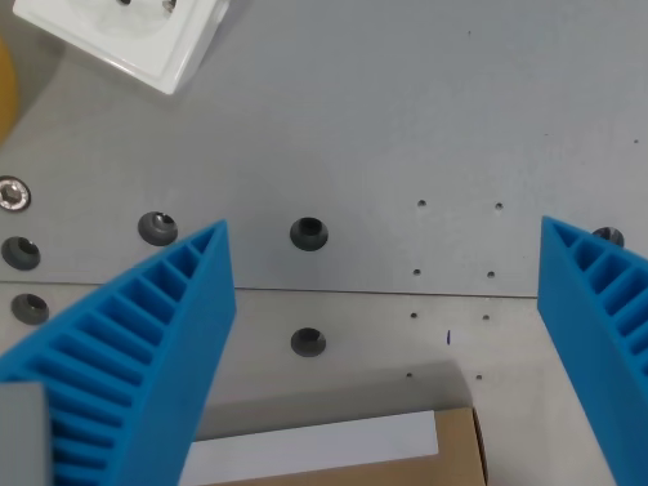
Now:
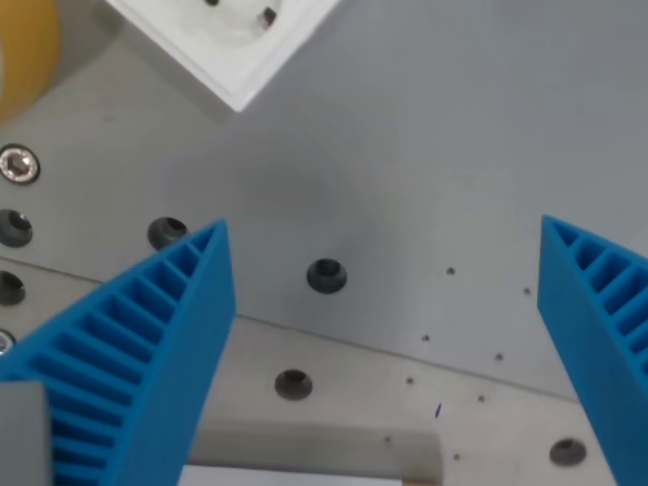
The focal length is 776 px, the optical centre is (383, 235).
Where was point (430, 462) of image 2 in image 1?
[455, 387]
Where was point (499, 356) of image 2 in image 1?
[490, 273]
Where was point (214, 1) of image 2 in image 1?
[127, 0]
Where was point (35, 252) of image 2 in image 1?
[47, 270]
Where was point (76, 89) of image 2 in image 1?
[41, 114]
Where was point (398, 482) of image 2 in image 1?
[430, 412]
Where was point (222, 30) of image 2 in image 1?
[140, 24]
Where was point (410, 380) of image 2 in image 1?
[414, 315]
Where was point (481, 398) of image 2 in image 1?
[486, 317]
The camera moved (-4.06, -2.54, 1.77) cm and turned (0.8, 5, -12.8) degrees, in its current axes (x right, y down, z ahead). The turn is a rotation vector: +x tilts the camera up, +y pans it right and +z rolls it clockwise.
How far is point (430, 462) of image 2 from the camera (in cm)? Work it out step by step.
Match in image 1: (455, 387)
Lens distortion: small
Corrected for the turn = (455, 387) rotated by (-0.8, -5, 12.8) degrees = (351, 402)
Parallax in x = 351 - 430 = -79 px
Pixels from centre = 351 - 383 = -32 px
Depth = (focal length * move right - pixels from centre * move ahead) / parallax = (776 * (-4.06) - (-32) * 1.77) / (-79) = (-3150.56 - (-56.64)) / (-79) = -3093.92 / (-79) = 39.2 cm
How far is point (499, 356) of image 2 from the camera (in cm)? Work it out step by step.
Match in image 1: (490, 273)
Lens distortion: small
Corrected for the turn = (490, 273) rotated by (-0.8, -5, 12.8) degrees = (410, 299)
Parallax in x = 410 - 499 = -89 px
Pixels from centre = 410 - 383 = 27 px
Depth = (focal length * move right - pixels from centre * move ahead) / parallax = (776 * (-4.06) - 27 * 1.77) / (-89) = (-3150.56 - 47.79) / (-89) = -3198.35 / (-89) = 35.9 cm
